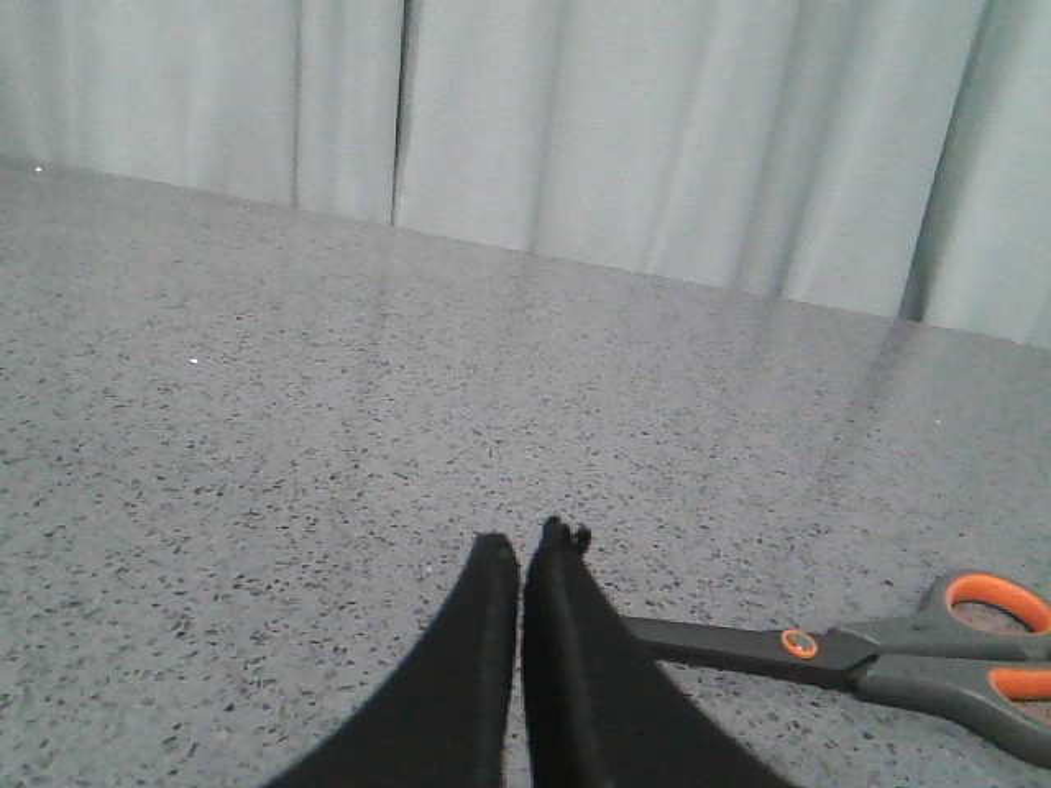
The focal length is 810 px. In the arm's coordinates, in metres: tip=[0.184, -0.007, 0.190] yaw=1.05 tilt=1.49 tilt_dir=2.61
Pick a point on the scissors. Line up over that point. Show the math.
Scissors: at (885, 649)
Spot straight below the gripper: below the picture
Error right in the picture ~ 0.128 m
Error up in the picture ~ 0.095 m
Picture right, in the arm's axes = (cos(yaw), sin(yaw)) = (cos(1.05), sin(1.05)) = (0.498, 0.867)
Picture up, in the arm's axes = (-sin(yaw), cos(yaw)) = (-0.867, 0.498)
Move = error right * picture right + error up * picture up = 0.128 * (0.498, 0.867) + 0.095 * (-0.867, 0.498) = (-0.019, 0.158) m
New position = tip + move = (0.184, -0.007) + (-0.019, 0.158) = (0.165, 0.151) m
Distance to move = sqrt((-0.019)**2 + 0.158**2) = 0.159 m
Already lined up (within 0.02 m)? 0.159 >= 0.02, so no
